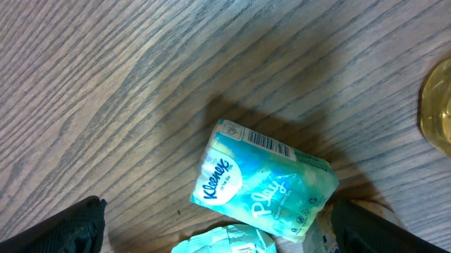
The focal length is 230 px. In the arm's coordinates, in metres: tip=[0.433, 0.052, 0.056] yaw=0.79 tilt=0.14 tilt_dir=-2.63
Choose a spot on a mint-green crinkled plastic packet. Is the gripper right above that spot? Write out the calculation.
Mint-green crinkled plastic packet: at (265, 183)
Spot straight below the gripper: (231, 165)
Gap right in the picture ≈ 0.019 m
Gap up in the picture ≈ -0.011 m
Picture right, in the arm's axes = (cos(yaw), sin(yaw)) = (cos(0.79), sin(0.79)) = (0.704, 0.710)
Picture up, in the arm's axes = (-sin(yaw), cos(yaw)) = (-0.710, 0.704)
Move = gap right × picture right + gap up × picture up = 0.019 × (0.704, 0.710) + (-0.011) × (-0.710, 0.704) = (0.021, 0.006) m
Goal = tip + move = (0.433, 0.052) + (0.021, 0.006) = (0.454, 0.058) m
Length of the move = √(0.021² + 0.006²) = 0.022 m
Lined up (within 0.02 m)? 0.022 ≥ 0.02, so no
